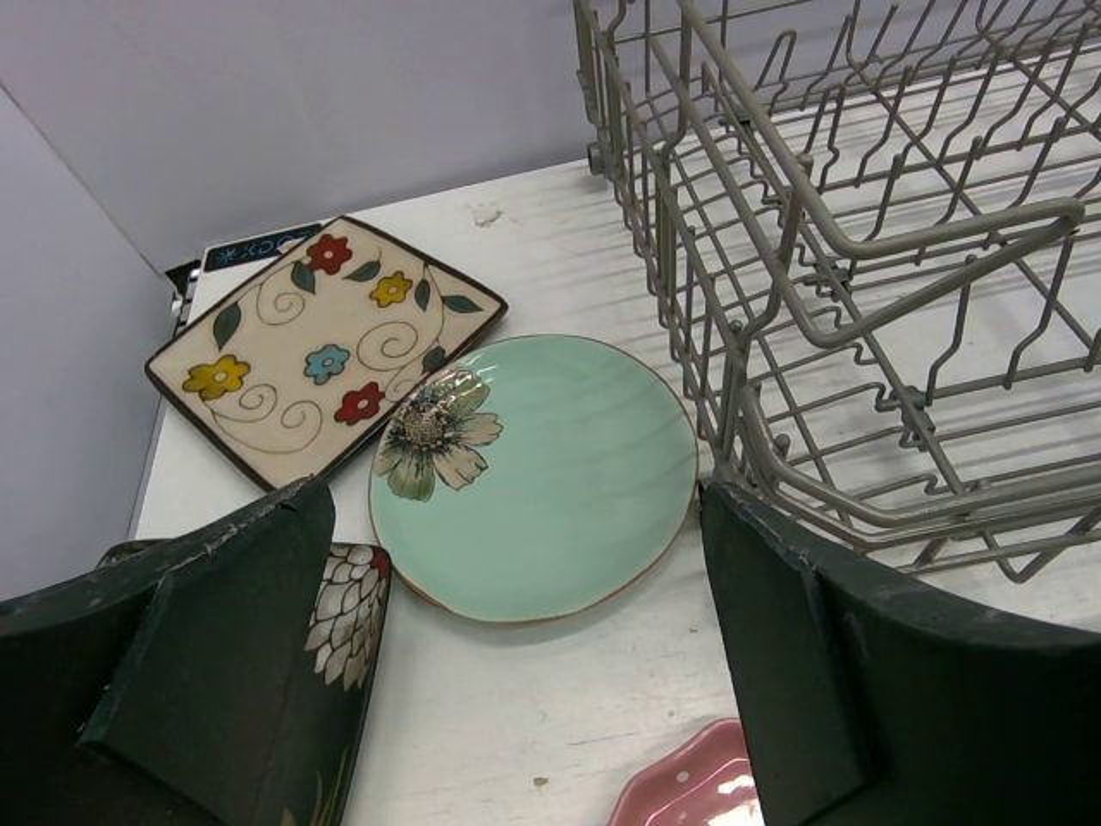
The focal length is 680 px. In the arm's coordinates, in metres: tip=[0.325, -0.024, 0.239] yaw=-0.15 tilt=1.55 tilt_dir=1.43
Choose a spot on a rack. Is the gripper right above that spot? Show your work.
Rack: at (862, 222)
Spot straight below the gripper: (597, 739)
Error right in the picture ≈ 0.210 m
Error up in the picture ≈ 0.337 m
Picture right, in the arm's axes = (cos(yaw), sin(yaw)) = (cos(-0.15), sin(-0.15)) = (0.989, -0.149)
Picture up, in the arm's axes = (-sin(yaw), cos(yaw)) = (0.149, 0.989)
Move = error right × picture right + error up × picture up = 0.210 × (0.989, -0.149) + 0.337 × (0.149, 0.989) = (0.258, 0.302) m
Target = tip + move = (0.325, -0.024) + (0.258, 0.302) = (0.583, 0.278) m
Length of the move = √(0.258² + 0.302²) = 0.397 m
Lined up (within 0.02 m)? 0.397 ≥ 0.02, so no
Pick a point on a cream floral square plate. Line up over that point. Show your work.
Cream floral square plate: at (293, 370)
Spot straight below the gripper: (597, 739)
Error right in the picture ≈ -0.216 m
Error up in the picture ≈ 0.258 m
Picture right, in the arm's axes = (cos(yaw), sin(yaw)) = (cos(-0.15), sin(-0.15)) = (0.989, -0.149)
Picture up, in the arm's axes = (-sin(yaw), cos(yaw)) = (0.149, 0.989)
Move = error right × picture right + error up × picture up = -0.216 × (0.989, -0.149) + 0.258 × (0.149, 0.989) = (-0.175, 0.287) m
Target = tip + move = (0.325, -0.024) + (-0.175, 0.287) = (0.150, 0.263) m
Length of the move = √((-0.175)² + 0.287²) = 0.336 m
Lined up before the move (within 0.02 m)? 0.336 ≥ 0.02, so no
